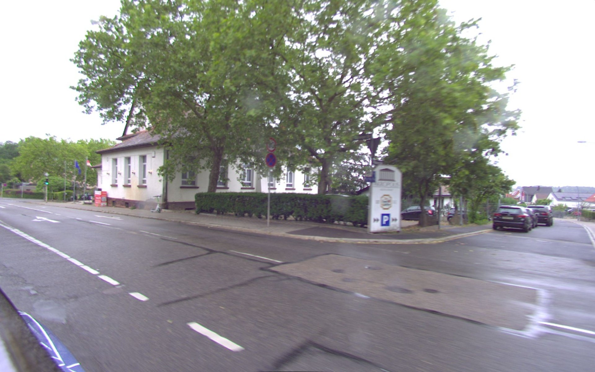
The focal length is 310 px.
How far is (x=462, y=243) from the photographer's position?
10998mm

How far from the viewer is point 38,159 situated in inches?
1977

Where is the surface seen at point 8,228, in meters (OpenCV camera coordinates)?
(-11.66, 1.75, 12.70)

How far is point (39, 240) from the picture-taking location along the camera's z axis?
960 cm

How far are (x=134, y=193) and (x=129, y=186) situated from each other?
0.91 m

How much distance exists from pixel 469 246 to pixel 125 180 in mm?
27185

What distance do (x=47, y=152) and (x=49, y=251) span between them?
56573mm

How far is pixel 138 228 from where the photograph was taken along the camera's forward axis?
1354 cm

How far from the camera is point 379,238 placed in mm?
10465

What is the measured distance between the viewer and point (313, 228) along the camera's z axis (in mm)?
12790

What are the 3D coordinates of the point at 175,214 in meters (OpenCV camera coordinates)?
(-7.96, 1.95, 21.03)

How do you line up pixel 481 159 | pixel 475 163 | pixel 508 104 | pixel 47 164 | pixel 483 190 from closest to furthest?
pixel 508 104
pixel 481 159
pixel 475 163
pixel 483 190
pixel 47 164

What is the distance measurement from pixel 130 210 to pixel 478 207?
27430 mm

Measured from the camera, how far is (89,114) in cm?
1572

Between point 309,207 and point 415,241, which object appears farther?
point 309,207

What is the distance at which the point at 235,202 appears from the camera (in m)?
16.8

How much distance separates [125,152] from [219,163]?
12.6 meters

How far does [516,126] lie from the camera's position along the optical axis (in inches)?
330

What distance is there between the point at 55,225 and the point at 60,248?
7.68 m

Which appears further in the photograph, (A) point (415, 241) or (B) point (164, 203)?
(B) point (164, 203)

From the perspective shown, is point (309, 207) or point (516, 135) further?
point (309, 207)

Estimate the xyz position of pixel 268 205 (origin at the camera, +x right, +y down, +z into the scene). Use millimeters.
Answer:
(-1161, 971, 14790)

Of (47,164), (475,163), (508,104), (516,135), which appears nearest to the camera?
(508,104)
